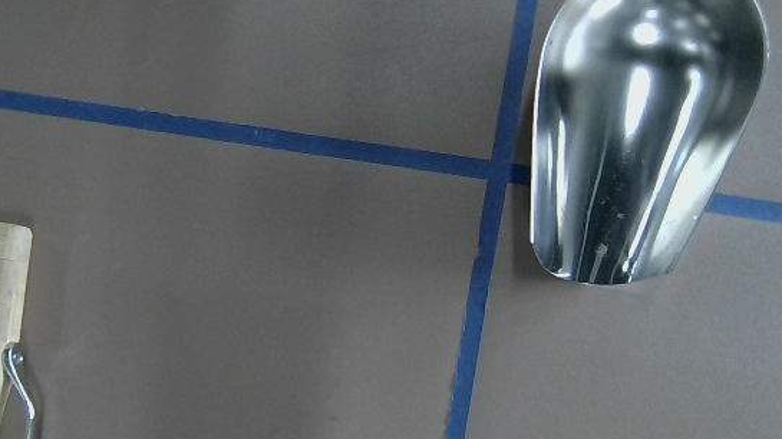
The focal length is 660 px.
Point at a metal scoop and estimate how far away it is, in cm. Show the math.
Position in the image: (653, 59)
Edges: (535, 96), (736, 142)
Span in pixels = √((736 - 535)² + (142 - 96)²) = 206 px
Physical span ≈ 9.2 cm
Depth = focal length · physical span / span in pixels = 660 · 9.2 / 206 = 29.5 cm
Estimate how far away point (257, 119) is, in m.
0.345
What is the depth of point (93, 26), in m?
0.351
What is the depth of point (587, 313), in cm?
33.4
